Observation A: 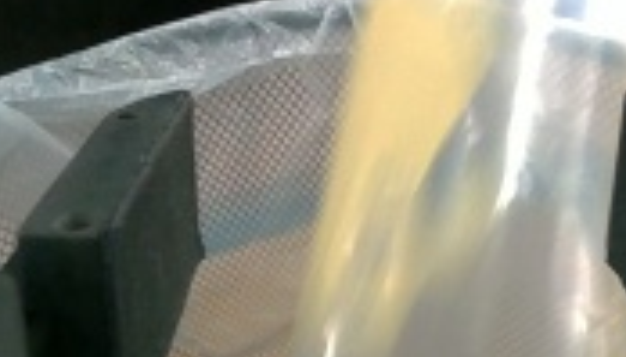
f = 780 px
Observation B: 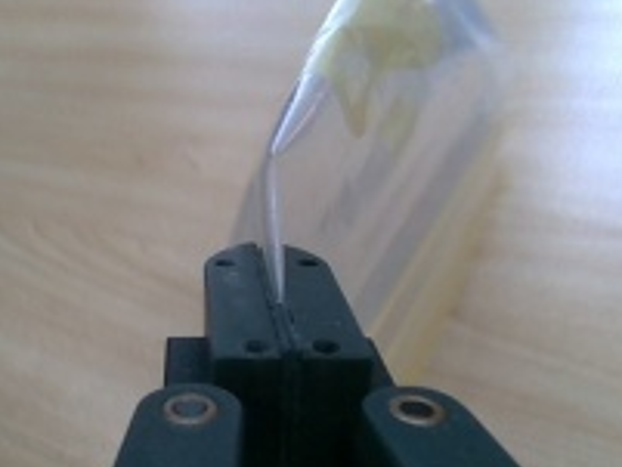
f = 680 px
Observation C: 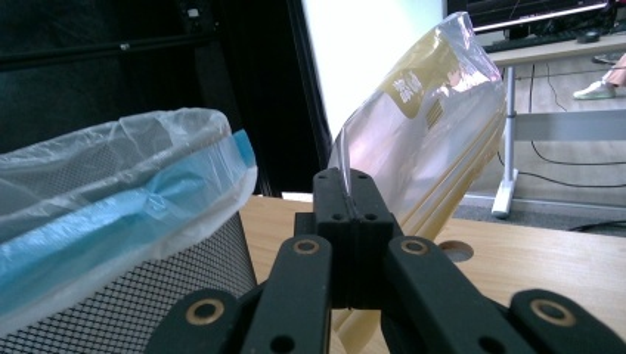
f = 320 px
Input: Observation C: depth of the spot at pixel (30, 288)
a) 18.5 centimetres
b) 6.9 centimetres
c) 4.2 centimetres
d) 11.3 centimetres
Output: d
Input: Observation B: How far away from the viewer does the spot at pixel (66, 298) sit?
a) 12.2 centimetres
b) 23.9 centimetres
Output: b
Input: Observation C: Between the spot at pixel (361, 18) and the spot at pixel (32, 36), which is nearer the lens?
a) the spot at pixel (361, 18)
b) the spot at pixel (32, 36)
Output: b
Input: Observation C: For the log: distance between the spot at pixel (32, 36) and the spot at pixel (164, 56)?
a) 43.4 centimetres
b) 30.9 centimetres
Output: a
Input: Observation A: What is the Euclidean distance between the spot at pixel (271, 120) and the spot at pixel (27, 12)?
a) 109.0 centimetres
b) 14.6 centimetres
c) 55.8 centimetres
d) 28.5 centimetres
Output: a
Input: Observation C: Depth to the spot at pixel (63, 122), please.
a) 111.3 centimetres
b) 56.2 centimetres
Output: a
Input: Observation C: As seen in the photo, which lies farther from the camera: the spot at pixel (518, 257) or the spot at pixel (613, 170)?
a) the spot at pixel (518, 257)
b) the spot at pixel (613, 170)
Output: b
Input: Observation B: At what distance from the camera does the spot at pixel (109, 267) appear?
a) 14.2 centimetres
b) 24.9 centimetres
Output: b
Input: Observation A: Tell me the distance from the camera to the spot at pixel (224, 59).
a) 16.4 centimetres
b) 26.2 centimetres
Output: b
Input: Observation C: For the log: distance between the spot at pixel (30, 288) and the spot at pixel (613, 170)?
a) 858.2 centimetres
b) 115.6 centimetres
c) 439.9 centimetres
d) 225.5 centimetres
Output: d
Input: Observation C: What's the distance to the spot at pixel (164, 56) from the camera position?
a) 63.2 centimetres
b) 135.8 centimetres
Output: b
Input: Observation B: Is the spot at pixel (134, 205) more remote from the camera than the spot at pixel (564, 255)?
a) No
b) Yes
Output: b
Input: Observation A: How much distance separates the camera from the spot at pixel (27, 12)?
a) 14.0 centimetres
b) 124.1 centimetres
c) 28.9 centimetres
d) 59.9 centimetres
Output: b
